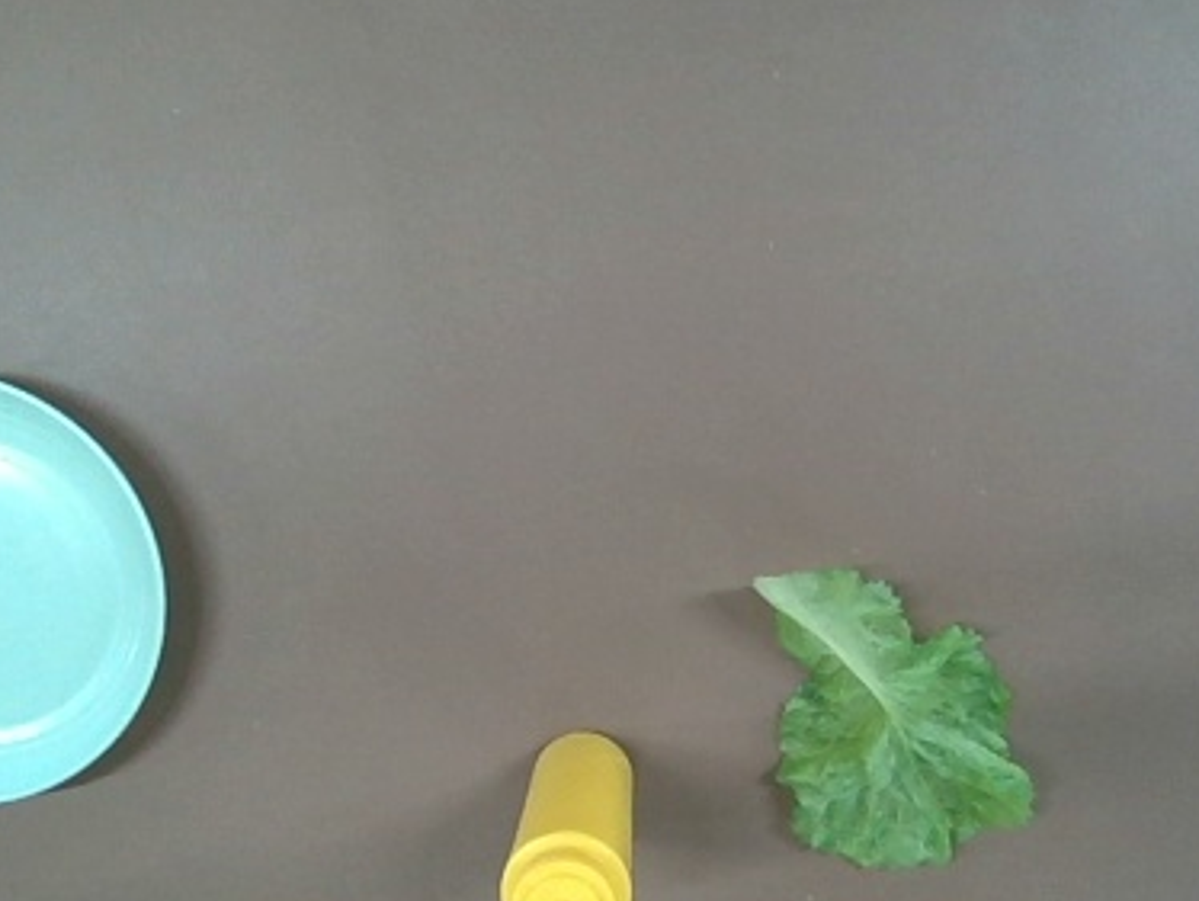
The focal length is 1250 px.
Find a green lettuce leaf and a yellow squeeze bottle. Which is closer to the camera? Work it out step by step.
Green lettuce leaf: pixel (896, 767), depth ≈ 57.1 cm
Yellow squeeze bottle: pixel (569, 883), depth ≈ 44.0 cm
Comparison: 44.0 < 57.1
Closer to the camera: yellow squeeze bottle
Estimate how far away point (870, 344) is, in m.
0.559
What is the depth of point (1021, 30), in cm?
53.8
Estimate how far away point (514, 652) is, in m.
0.581
